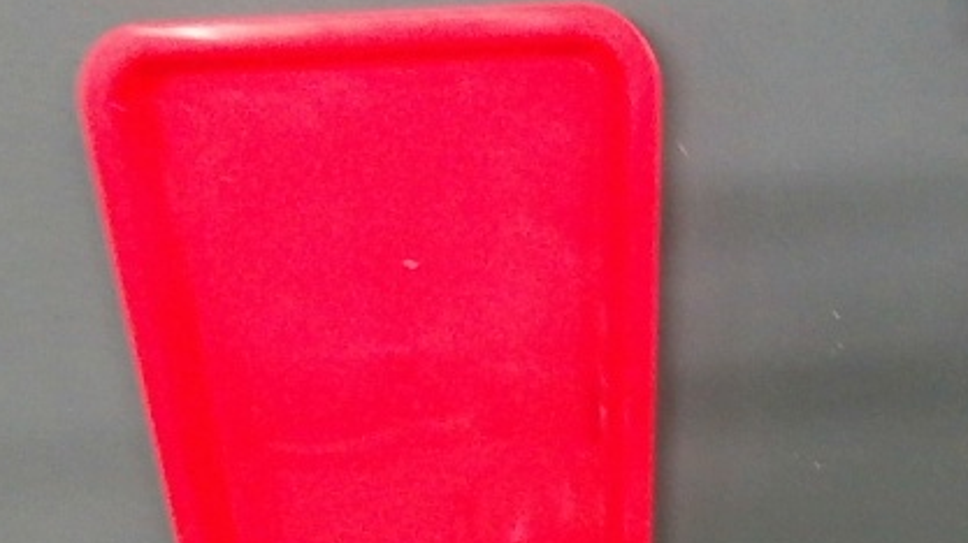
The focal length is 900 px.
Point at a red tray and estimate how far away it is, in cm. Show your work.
Pixel: (388, 316)
Opposite edges: (126, 319), (658, 319)
Size in the image = 658 − 126 = 532 px
Physical size ≈ 27.3 cm
Distance from the camera = focal length × physical size ÷ size in the image = 900 × 27.3 ÷ 532 = 46.2 cm
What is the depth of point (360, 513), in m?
0.517
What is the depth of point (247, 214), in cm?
45.4
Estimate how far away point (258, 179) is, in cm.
44.7
